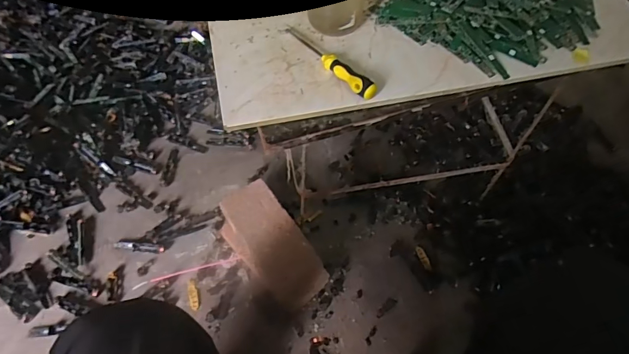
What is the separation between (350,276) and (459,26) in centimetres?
49.2

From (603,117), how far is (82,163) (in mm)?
1162

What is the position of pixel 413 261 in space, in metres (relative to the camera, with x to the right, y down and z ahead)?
(0.196, 0.167, 0.841)

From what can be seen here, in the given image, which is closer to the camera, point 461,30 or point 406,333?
point 461,30

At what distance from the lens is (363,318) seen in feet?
2.58

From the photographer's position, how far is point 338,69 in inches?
19.71

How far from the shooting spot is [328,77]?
0.51 metres

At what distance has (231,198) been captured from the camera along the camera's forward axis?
807mm

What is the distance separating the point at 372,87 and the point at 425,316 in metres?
0.49

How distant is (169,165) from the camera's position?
0.94 metres

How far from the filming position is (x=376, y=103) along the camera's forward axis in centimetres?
49.9

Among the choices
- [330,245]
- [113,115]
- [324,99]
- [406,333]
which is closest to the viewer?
[324,99]

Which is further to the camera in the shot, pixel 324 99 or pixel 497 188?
pixel 497 188

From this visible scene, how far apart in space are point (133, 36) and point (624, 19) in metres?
1.03

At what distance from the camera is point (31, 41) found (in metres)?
1.06

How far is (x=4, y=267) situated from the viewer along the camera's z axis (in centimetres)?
79.8

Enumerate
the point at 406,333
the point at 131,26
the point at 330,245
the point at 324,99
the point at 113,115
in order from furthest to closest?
the point at 131,26 → the point at 113,115 → the point at 330,245 → the point at 406,333 → the point at 324,99

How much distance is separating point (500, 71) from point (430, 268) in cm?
44.0

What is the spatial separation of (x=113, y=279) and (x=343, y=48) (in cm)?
60.9

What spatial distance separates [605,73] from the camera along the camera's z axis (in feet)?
3.29

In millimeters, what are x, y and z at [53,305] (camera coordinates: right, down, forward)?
(-472, 231, 764)

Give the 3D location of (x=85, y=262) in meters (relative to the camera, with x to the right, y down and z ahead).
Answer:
(-0.440, 0.164, 0.814)

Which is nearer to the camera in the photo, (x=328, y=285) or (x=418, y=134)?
(x=328, y=285)
